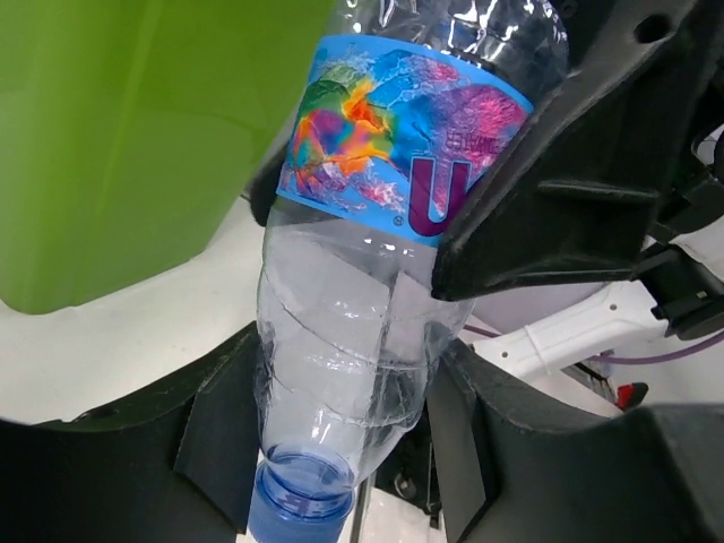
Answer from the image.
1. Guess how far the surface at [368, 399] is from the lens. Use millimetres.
Approximately 112 mm.
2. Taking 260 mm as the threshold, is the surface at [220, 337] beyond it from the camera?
Yes
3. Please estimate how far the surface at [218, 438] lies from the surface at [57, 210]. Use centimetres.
That's roughly 32.0 cm.
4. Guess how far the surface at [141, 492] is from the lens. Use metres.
It's about 0.061 m away.
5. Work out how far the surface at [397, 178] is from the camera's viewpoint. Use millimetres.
Somewhere near 96 mm.
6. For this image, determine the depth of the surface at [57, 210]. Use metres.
0.326 m.
